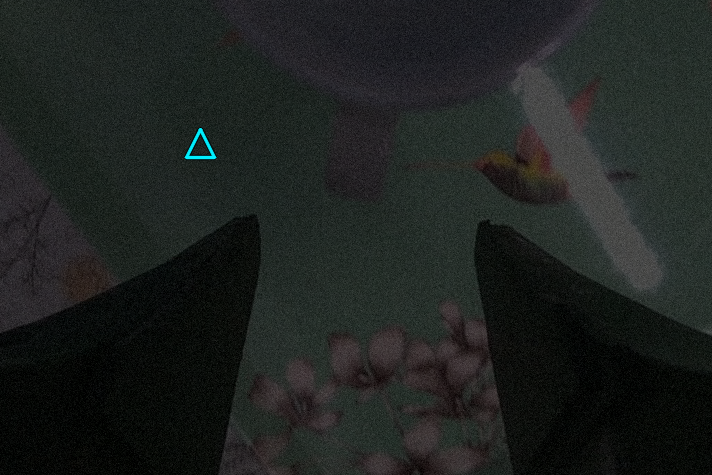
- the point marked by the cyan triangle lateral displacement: 6.2 centimeters to the left
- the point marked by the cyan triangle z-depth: 21.9 centimeters
